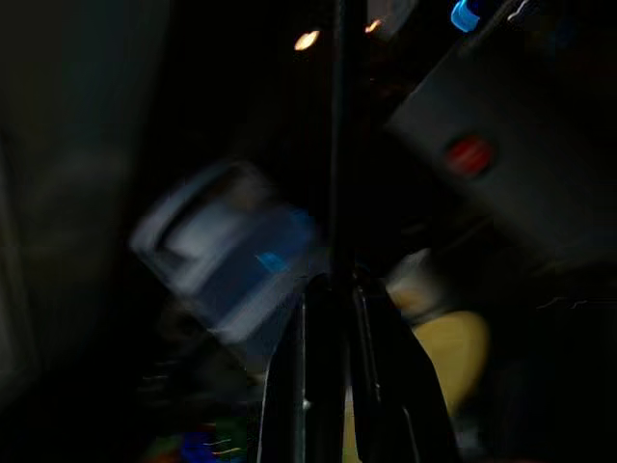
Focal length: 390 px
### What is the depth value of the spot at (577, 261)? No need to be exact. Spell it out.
Thirty-eight centimetres.

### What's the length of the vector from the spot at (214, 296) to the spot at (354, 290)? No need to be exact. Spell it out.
Fifty-five centimetres.

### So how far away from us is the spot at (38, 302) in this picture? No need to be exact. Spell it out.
Eighty-six centimetres.

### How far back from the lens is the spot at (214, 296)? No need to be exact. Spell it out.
Sixty-one centimetres.

